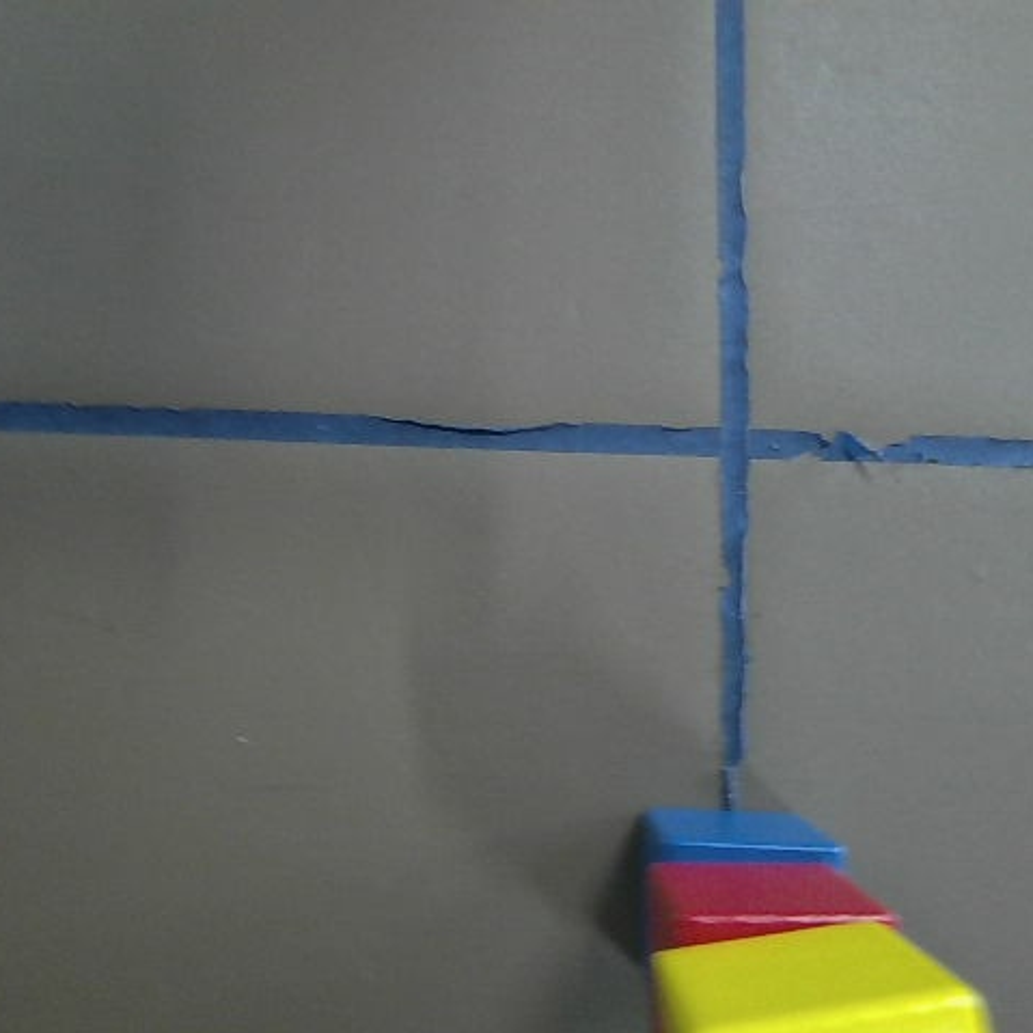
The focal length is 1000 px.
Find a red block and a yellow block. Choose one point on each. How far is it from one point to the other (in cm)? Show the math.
Red block: pixel (704, 904), depth: about 23.4 cm
Yellow block: pixel (857, 980), depth: about 19.7 cm
Difference across the image: about 2.5 cm
Depth difference = 23.4 - 19.7 = 3.7 cm
Straight-line distance = sqrt(difference across the image^2 + depth difference^2) = sqrt(2.5^2 + 3.7^2) = 4.5 cm
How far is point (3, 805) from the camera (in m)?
0.312
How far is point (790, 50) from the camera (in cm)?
34.6
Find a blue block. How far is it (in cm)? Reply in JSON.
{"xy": [680, 835], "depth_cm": 27.8}
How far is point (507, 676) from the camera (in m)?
0.322
